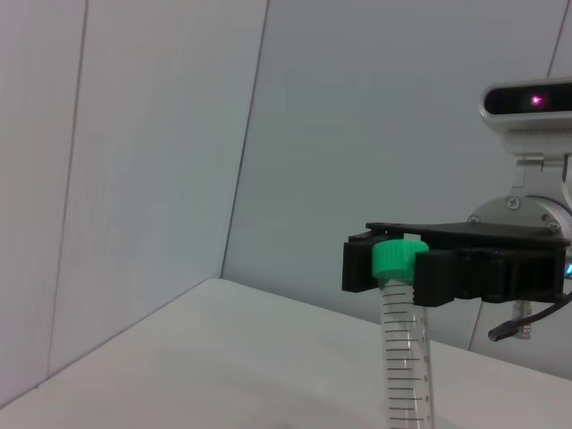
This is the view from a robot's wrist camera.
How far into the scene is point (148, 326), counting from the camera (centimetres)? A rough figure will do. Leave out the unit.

65

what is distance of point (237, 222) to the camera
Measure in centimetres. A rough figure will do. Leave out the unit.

85

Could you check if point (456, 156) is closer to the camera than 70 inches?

yes

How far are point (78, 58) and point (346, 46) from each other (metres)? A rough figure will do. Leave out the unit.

0.42

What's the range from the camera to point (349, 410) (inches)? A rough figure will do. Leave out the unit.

22

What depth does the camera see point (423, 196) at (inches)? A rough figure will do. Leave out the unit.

30

